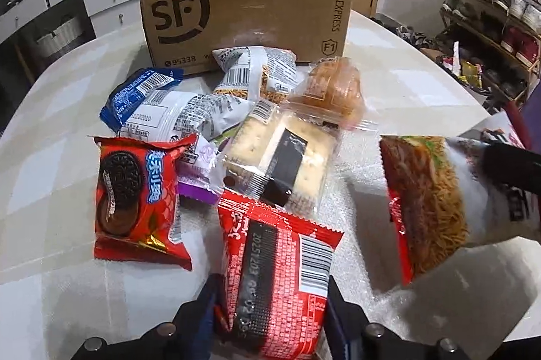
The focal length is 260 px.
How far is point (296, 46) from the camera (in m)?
0.224
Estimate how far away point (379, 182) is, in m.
0.166
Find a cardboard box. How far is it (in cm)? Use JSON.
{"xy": [245, 21], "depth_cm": 19.1}
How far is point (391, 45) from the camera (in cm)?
30.6
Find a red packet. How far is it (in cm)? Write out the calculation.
Pixel: (279, 274)
Edges: (223, 278), (327, 290)
Apparent span = sqrt((327 - 223)**2 + (290 - 278)**2) = 105 px
Actual span ~ 4.2 cm
Distance from the camera = focal length * actual span / apparent span = 260 * 4.2 / 105 = 10.4 cm
